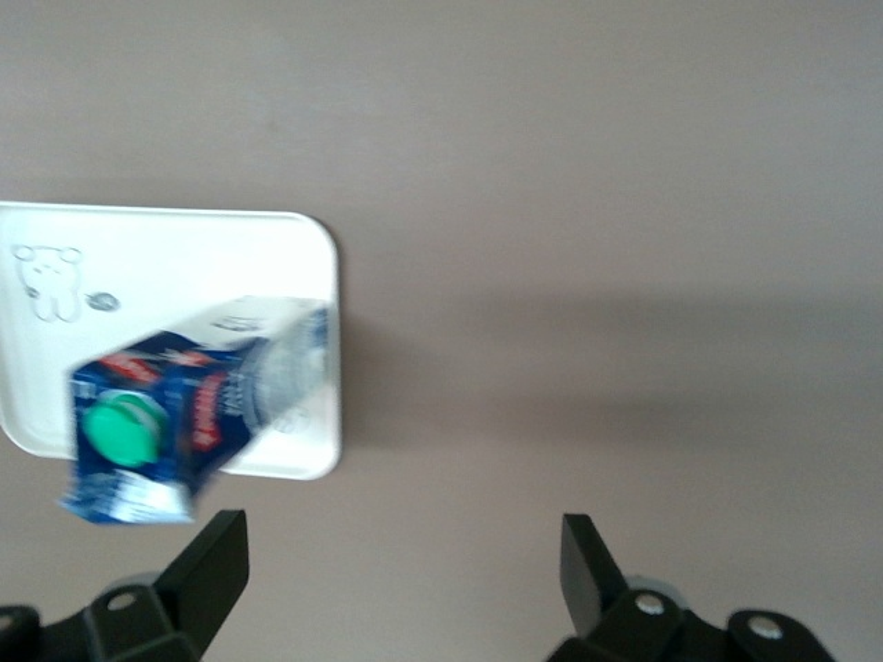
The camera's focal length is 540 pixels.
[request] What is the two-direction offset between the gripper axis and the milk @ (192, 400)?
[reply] Left by 11.0 centimeters; up by 1.6 centimeters.
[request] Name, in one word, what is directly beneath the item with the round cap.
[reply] Tray
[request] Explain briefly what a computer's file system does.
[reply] It organises how files are stored, named and found on a storage device.
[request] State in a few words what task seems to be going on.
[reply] Moving a carton onto or off a tray
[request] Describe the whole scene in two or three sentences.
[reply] A white tray with a simple bear drawing lies on a plain greyish-beige surface at the left. A blue and white carton with red labels and a green cap stands on it, slightly blurred. Two black gripper fingers reach in from the bottom edge, and the right side of the surface is empty apart from soft shadows.
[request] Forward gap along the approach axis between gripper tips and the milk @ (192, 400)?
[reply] 9.7 centimeters.
